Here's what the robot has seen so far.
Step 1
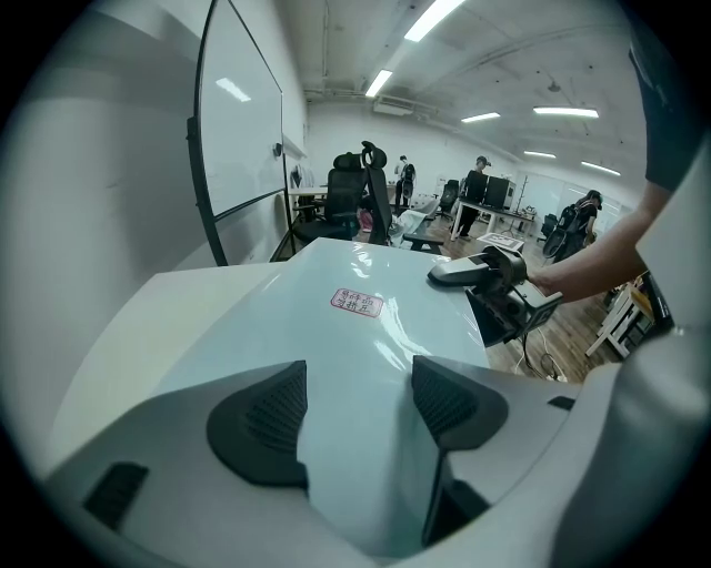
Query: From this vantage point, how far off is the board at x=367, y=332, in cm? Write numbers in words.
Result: Twelve centimetres
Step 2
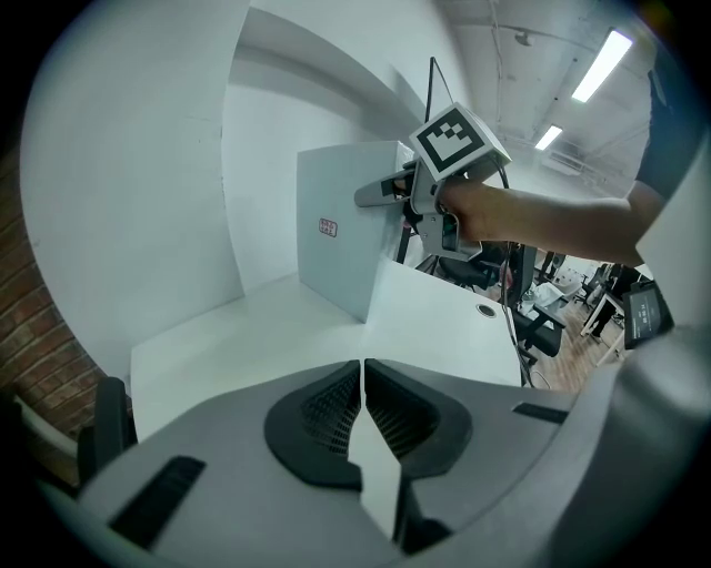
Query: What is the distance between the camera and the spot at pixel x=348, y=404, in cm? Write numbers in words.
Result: Nine centimetres
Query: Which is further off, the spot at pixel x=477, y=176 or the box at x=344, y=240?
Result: The box at x=344, y=240
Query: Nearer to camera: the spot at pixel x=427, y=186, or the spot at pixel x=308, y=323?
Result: The spot at pixel x=427, y=186
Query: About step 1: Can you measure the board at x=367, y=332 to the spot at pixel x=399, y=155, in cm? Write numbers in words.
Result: Five hundred eleven centimetres
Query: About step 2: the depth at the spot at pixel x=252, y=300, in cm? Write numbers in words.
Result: Thirty-six centimetres
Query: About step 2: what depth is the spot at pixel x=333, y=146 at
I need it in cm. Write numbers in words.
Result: Twenty-five centimetres
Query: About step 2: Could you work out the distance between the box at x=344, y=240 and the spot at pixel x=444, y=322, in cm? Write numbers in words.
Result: Thirty centimetres
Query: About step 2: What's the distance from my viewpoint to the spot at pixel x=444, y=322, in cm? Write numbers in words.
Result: Thirty-seven centimetres
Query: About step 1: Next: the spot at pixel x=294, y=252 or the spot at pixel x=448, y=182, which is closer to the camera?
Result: The spot at pixel x=294, y=252
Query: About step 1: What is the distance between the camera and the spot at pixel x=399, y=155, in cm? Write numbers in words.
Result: Three hundred seventy-six centimetres
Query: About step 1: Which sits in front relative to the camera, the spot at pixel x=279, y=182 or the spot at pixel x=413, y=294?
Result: The spot at pixel x=413, y=294
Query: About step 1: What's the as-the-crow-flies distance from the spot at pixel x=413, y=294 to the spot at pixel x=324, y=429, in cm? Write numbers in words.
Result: Twelve centimetres
